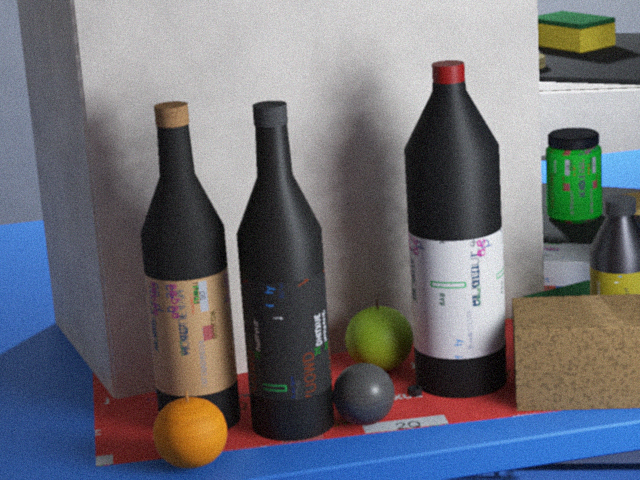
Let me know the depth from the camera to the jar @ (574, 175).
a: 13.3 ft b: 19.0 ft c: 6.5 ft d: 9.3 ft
c

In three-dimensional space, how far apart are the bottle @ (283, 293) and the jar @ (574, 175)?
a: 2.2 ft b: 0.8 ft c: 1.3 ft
a

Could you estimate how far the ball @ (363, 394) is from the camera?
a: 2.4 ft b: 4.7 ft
b

